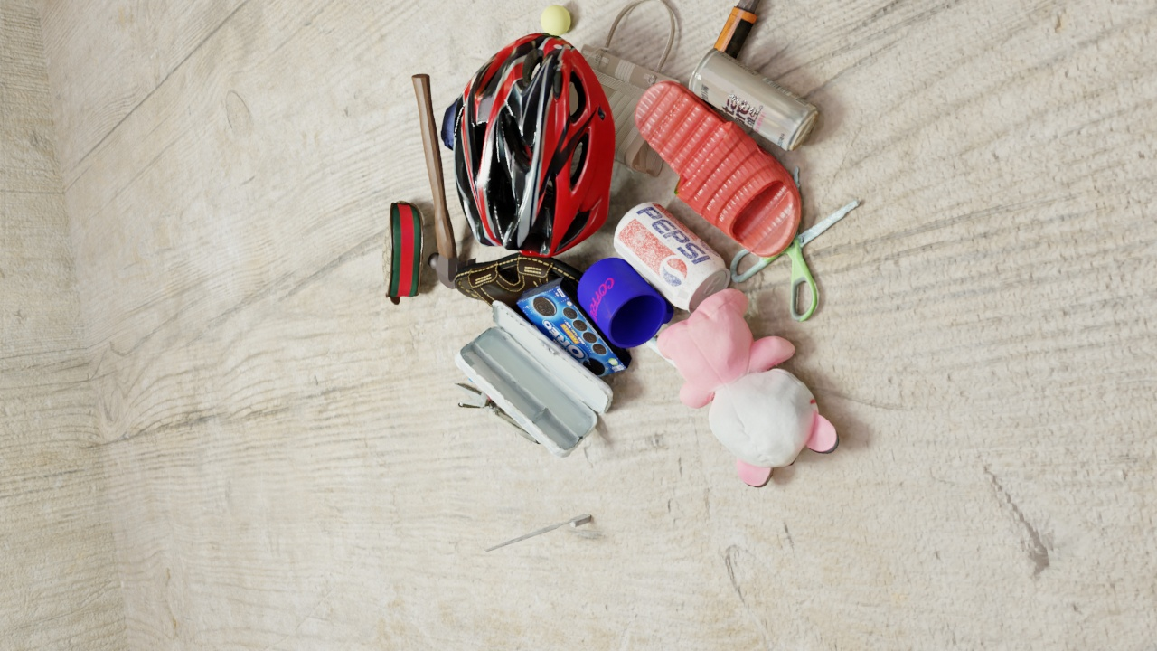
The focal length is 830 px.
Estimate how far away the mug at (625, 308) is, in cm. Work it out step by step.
Opposite edges: (586, 270), (655, 336)
Real size ≈ 11.6 cm
Size in the image = √((655 - 586)² + (336 - 270)²) = 95 px
Depth = focal length · real size / size in the image = 830 · 11.6 / 95 = 101.3 cm
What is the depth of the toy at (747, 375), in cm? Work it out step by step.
Opposite edges: (704, 299), (788, 465)
Real size ≈ 20.9 cm
Size in the image = √((788 - 704)² + (465 - 299)²) = 186 px
Depth = focal length · real size / size in the image = 830 · 20.9 / 186 = 93.3 cm
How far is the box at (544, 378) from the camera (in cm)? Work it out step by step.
Opposite edges: (475, 337), (592, 430)
Real size ≈ 19.8 cm
Size in the image = √((592 - 475)² + (430 - 337)²) = 149 px
Depth = focal length · real size / size in the image = 830 · 19.8 / 149 = 110.3 cm
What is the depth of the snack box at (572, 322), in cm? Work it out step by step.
Opposite edges: (538, 286), (607, 375)
Real size ≈ 14.7 cm
Size in the image = √((607 - 538)² + (375 - 286)²) = 113 px
Depth = focal length · real size / size in the image = 830 · 14.7 / 113 = 108.0 cm
